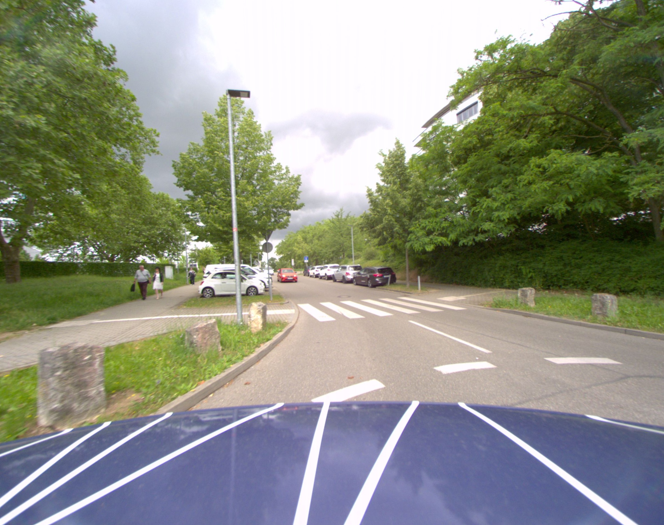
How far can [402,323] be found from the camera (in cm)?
786

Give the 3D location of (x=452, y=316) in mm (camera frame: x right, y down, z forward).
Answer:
(4115, 1833, 8991)

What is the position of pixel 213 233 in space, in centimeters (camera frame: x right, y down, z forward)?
(-461, -111, 1014)

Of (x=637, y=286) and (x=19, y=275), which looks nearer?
(x=637, y=286)

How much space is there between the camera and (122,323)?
26.7ft

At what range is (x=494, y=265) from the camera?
1381 centimetres

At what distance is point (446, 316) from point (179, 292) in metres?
17.0

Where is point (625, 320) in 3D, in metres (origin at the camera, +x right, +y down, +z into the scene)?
(7.35, 1.46, 6.67)

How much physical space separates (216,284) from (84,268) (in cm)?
1960

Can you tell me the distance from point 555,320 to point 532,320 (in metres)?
0.53

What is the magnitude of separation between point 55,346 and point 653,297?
17055 mm

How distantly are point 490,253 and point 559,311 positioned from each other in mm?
7746

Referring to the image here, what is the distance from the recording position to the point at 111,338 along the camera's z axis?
6285 mm

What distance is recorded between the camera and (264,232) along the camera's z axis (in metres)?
11.9

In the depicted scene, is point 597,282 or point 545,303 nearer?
point 545,303

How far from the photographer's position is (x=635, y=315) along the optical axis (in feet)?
22.3

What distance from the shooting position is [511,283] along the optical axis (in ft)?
42.0

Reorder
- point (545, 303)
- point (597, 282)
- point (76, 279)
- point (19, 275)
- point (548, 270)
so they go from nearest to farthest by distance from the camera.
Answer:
1. point (545, 303)
2. point (597, 282)
3. point (548, 270)
4. point (19, 275)
5. point (76, 279)

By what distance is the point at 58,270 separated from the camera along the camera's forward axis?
22310mm

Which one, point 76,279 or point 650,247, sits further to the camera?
point 76,279

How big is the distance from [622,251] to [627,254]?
0.73 m

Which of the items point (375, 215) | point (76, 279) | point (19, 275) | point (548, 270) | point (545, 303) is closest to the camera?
point (545, 303)

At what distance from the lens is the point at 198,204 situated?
9.80m
